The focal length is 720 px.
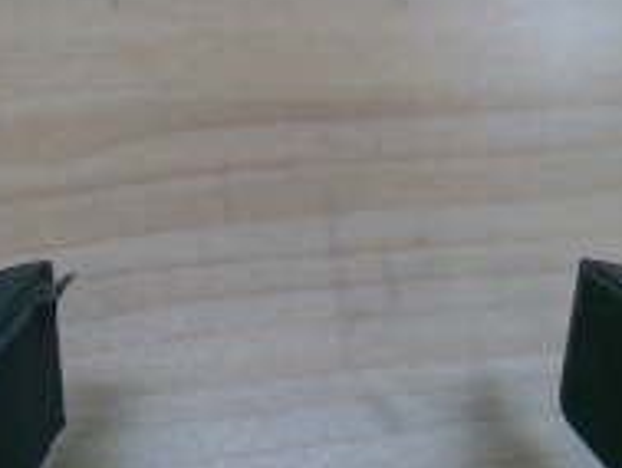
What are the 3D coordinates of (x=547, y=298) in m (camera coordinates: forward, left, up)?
(0.128, -0.041, -0.011)

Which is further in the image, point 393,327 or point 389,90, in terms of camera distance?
point 389,90

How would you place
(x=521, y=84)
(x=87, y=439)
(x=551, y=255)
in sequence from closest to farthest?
(x=87, y=439), (x=551, y=255), (x=521, y=84)

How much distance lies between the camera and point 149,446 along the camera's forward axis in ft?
0.36

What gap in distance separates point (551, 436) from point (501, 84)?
0.240ft

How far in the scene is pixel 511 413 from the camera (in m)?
0.12

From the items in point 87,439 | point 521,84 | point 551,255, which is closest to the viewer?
point 87,439

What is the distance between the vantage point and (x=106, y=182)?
13.3cm

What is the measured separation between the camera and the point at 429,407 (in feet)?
0.38

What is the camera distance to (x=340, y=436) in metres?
0.11

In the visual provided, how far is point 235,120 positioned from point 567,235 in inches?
2.60

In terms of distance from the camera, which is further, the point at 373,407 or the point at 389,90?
the point at 389,90

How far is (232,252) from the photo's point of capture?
0.13m

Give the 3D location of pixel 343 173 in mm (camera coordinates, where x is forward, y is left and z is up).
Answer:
(138, -6, 11)

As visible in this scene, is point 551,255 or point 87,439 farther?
point 551,255

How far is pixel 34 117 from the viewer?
14.0 cm

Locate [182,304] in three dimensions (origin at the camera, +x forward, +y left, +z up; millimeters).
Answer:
(121, 22, -12)

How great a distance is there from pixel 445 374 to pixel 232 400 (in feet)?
0.12

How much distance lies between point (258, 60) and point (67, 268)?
0.06m

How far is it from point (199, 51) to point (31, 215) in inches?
2.01

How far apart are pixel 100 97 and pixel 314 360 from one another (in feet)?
0.23

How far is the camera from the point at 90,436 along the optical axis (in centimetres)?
10.8

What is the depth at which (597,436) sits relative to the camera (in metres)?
0.09
